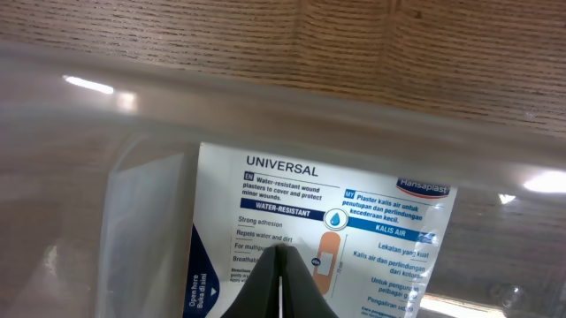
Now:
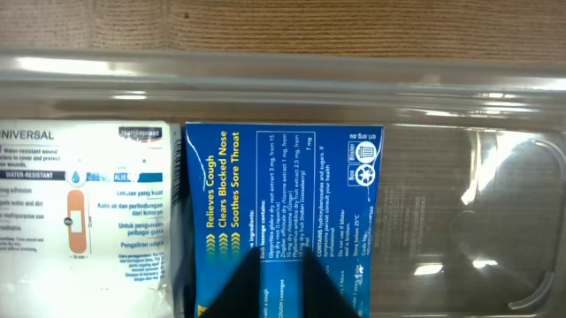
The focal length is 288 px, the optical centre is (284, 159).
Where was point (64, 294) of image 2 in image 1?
out of view
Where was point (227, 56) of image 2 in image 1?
[457, 71]
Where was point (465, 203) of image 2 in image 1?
out of view
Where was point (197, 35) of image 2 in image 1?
[426, 41]
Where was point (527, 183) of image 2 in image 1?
out of view
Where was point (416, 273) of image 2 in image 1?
out of view
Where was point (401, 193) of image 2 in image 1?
out of view
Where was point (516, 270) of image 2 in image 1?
out of view
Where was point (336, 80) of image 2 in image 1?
out of view
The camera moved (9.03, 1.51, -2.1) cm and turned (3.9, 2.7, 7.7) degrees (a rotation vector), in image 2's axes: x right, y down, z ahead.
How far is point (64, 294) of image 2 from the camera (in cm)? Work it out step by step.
Match in image 1: out of view, so can't triangulate
Depth ≈ 11.1 cm
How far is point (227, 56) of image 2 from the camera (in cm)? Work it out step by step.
Match in image 1: (457, 71)
Lens distortion: small
Corrected for the turn = (457, 71) rotated by (-3.9, -2.7, -7.7) degrees = (424, 74)
Shift in x = 424 - 227 = 197 px
Pixels from centre = 424 - 284 = 140 px
Depth = (focal length * move right - pixels from centre * move ahead) / shift = (288 * 9.03 - 140 * (-2.1)) / 197 = (2600.64 - (-294)) / 197 = 2894.64 / 197 = 14.7 cm
